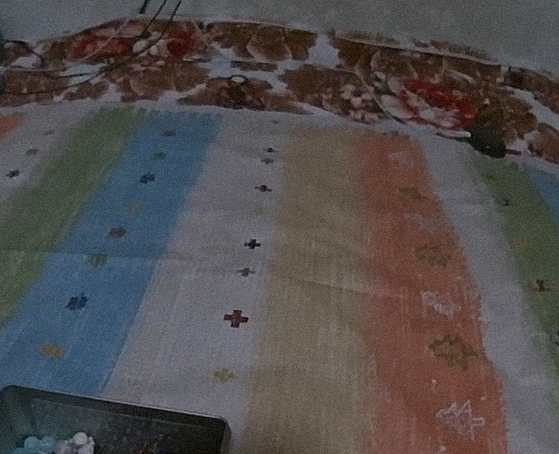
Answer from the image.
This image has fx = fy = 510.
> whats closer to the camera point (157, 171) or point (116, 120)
point (157, 171)
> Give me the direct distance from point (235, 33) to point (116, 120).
0.385 metres
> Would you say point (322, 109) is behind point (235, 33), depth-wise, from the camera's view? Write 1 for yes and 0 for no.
0
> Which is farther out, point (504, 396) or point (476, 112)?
point (476, 112)
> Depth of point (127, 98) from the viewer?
0.848 metres
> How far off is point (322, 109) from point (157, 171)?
0.335 metres
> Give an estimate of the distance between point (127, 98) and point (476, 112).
0.614 metres
